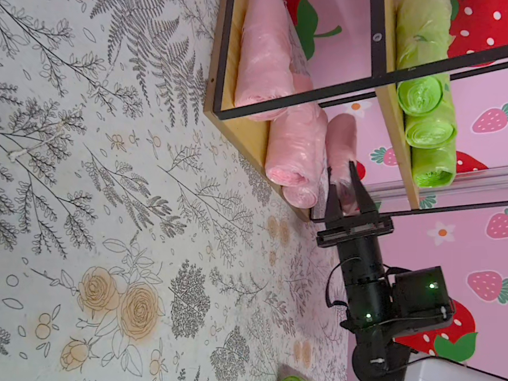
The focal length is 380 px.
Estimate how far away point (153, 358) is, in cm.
28.7
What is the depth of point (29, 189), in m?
0.21
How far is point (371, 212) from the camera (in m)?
0.50
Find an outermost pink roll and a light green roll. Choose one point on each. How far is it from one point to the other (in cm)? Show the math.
Outermost pink roll: at (263, 83), depth ≈ 38.6 cm
Light green roll: at (431, 128), depth ≈ 39.9 cm
Gap in the image plane ≈ 17.9 cm
Depth gap = 39.9 - 38.6 = 1.3 cm
Distance = √(gap in the image plane² + depth gap²) = √(17.9² + 1.3²) = 17.9 cm
